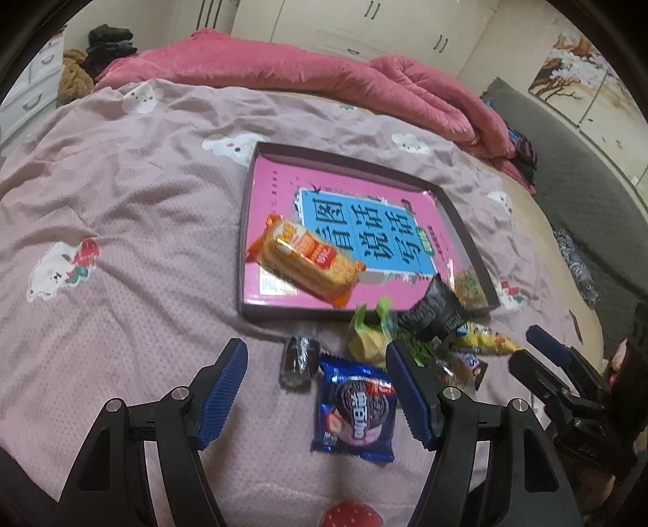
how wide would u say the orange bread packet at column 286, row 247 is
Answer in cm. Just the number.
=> 4.6
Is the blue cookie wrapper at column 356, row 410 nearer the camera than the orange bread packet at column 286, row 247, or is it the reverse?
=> blue cookie wrapper
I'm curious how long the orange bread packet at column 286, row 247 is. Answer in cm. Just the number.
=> 9.1
